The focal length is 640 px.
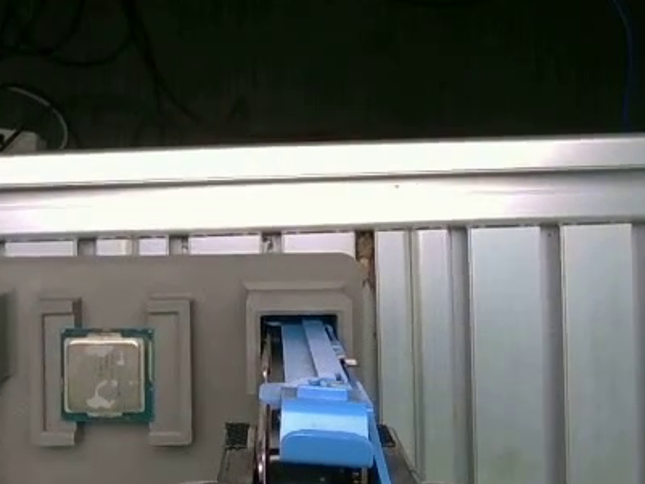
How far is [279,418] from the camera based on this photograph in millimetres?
136

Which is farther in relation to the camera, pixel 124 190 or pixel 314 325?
pixel 124 190

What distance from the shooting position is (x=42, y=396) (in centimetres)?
25.8

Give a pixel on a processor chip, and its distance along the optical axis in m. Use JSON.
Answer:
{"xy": [106, 375], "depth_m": 0.255}

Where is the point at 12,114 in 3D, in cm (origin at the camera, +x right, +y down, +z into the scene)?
(-55.1, -22.5, 107.6)

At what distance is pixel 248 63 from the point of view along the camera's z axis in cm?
109.7

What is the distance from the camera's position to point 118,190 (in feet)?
0.888

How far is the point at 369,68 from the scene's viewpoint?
1.113 m

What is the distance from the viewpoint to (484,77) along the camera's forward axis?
1130mm

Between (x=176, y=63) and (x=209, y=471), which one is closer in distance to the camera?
(x=209, y=471)

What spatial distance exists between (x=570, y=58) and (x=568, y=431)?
998 mm

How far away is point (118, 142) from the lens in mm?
1088

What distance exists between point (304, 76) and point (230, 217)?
2.877 feet

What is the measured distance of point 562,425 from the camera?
0.290 meters

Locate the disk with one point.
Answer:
[308,375]

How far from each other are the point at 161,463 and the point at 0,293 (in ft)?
0.324

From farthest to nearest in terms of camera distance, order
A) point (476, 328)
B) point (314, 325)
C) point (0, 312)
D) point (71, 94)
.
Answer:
point (71, 94) > point (476, 328) > point (0, 312) > point (314, 325)

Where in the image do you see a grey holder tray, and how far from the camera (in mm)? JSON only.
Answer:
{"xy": [193, 278], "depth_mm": 268}

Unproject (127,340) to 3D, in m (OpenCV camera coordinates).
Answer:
(-0.080, 0.040, 0.256)

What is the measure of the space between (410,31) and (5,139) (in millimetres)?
738
